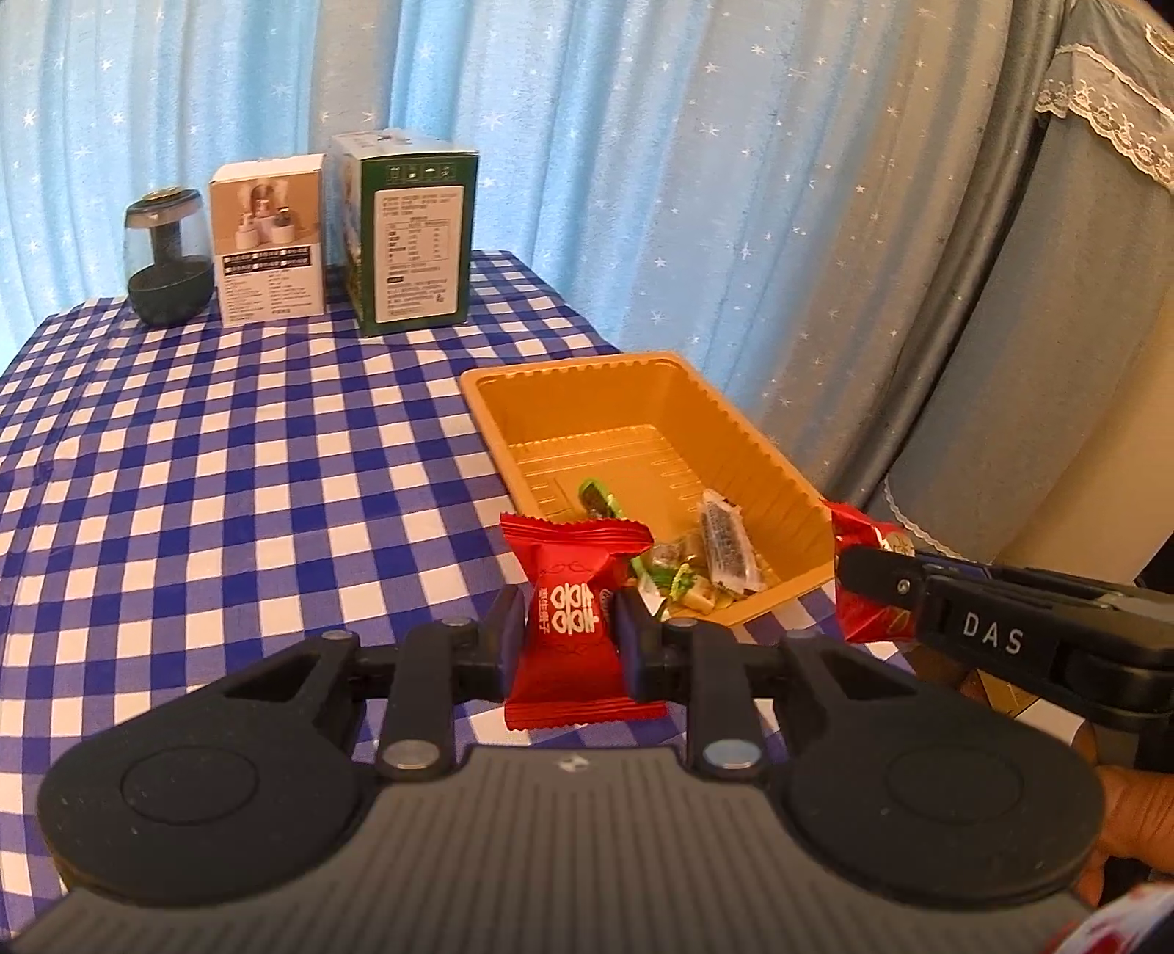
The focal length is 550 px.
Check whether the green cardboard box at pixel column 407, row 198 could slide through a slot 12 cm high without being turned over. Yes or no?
No.
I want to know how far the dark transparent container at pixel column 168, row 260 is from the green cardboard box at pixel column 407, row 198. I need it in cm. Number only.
34.7
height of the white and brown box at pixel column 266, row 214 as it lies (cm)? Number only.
17.9
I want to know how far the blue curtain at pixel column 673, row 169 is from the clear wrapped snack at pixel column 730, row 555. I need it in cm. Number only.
72.9
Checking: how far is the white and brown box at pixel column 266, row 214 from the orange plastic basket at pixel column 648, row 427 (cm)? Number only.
48.3
